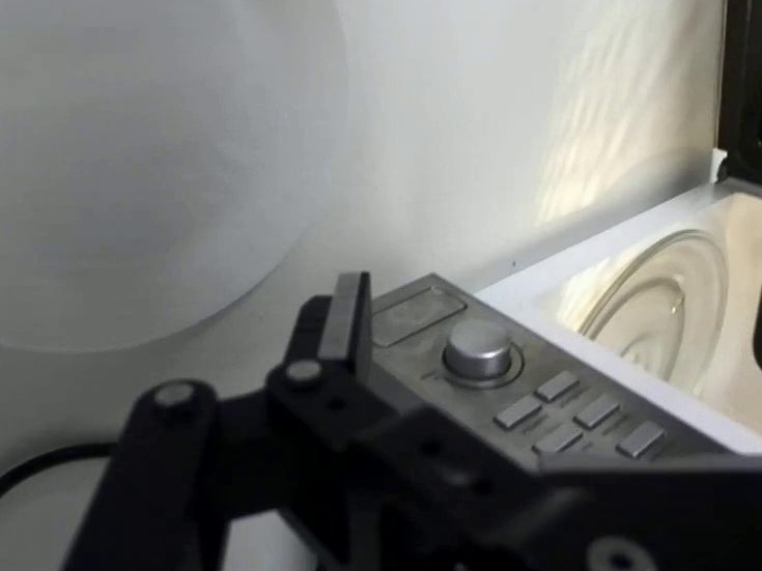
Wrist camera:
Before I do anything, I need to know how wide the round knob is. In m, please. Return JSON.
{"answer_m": 0.03}
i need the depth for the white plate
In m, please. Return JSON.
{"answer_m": 0.26}
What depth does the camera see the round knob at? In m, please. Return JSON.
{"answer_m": 0.33}
